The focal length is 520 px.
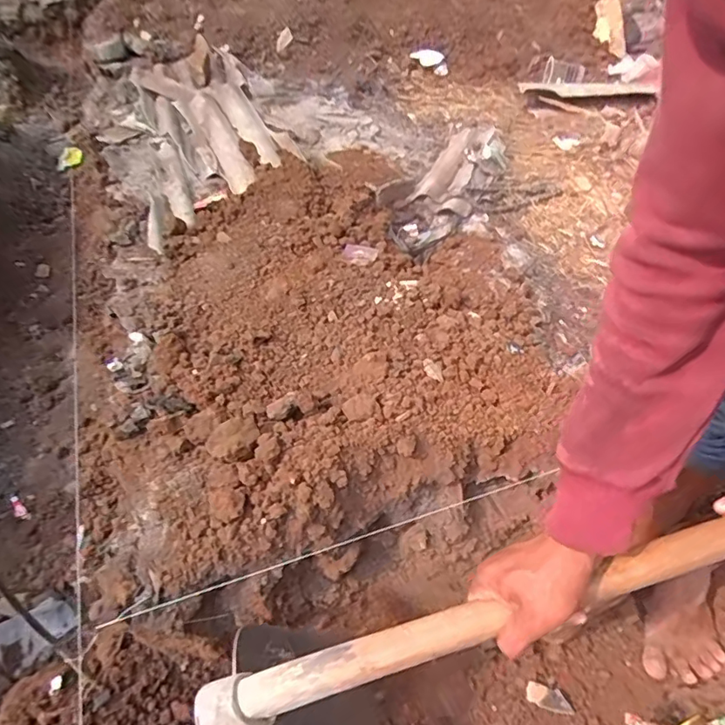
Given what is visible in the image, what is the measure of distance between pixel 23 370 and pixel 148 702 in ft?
2.55

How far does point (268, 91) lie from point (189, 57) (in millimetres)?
245

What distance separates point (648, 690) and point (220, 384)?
72.8 cm

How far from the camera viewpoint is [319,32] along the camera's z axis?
169.4cm

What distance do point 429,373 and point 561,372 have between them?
23.6 cm

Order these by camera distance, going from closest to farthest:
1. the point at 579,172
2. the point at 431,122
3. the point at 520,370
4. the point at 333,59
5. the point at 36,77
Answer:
the point at 520,370 < the point at 579,172 < the point at 431,122 < the point at 333,59 < the point at 36,77

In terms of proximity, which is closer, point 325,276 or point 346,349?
point 346,349

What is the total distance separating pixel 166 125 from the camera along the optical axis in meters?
1.32

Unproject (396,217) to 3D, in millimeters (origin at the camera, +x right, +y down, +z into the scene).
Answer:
(73, -315, 1122)

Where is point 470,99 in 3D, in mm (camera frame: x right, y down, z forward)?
(328, -795, 1562)

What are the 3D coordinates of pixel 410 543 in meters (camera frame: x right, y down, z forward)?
(0.069, 0.259, 0.739)

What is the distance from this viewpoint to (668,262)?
34.4 cm

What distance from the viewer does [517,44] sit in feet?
5.65

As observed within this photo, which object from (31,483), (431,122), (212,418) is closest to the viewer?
(212,418)

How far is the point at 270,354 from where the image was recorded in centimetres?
81.6

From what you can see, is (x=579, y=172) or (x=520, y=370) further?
(x=579, y=172)

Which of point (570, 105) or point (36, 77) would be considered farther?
point (36, 77)

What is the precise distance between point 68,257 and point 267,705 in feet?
4.16

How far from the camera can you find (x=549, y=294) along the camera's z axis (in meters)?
0.97

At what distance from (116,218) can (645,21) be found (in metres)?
1.94

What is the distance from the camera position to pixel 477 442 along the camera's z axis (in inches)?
28.24

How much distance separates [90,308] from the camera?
1.23 metres

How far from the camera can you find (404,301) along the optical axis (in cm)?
87.1
